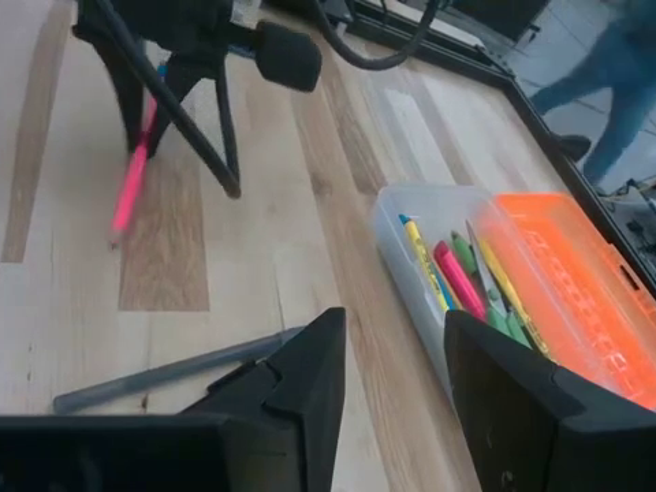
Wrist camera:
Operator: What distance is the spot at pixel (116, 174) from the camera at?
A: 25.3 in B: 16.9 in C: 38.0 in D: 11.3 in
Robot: D
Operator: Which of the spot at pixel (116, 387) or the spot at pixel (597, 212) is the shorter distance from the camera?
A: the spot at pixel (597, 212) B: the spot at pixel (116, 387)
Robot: B
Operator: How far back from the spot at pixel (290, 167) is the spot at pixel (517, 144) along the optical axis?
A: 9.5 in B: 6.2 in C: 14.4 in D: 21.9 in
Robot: A
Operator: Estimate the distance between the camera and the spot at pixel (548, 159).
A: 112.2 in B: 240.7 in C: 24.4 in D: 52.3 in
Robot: C
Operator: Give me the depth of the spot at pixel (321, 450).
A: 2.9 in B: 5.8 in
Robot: A
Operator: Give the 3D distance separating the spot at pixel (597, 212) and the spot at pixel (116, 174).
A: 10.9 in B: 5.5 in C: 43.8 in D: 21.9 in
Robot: D
